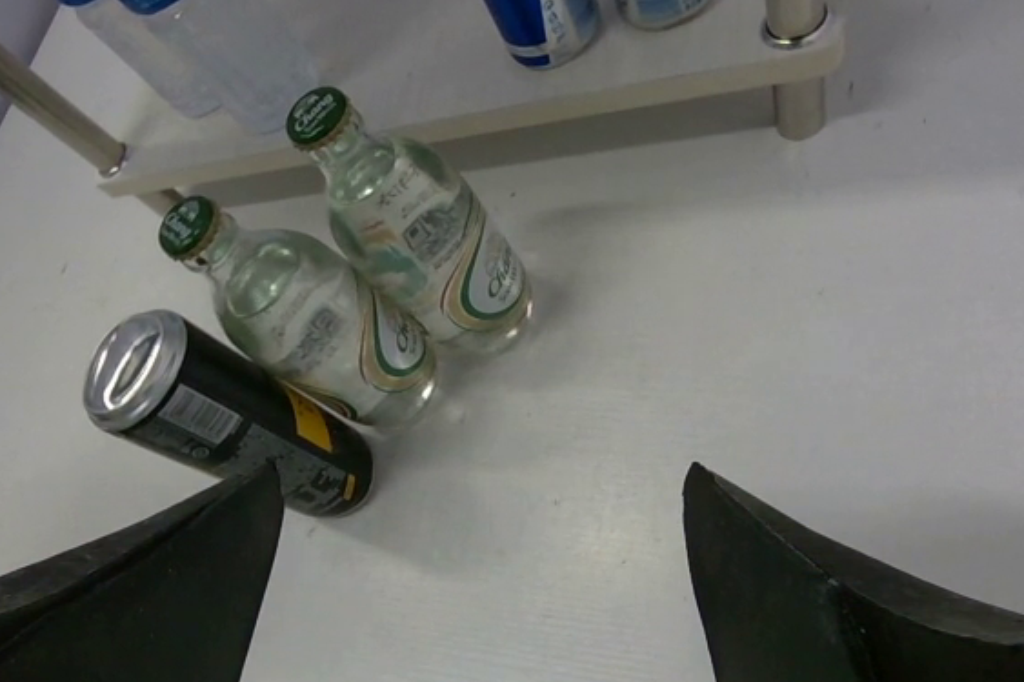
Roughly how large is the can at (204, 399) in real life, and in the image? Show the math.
Real span ≈ 14.6 cm
Endpoints: (94, 353), (371, 469)
Apparent span = √((371 - 94)² + (469 - 353)²) = 300 px
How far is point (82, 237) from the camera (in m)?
0.62
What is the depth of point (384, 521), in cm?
38.8
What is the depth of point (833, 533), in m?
0.30
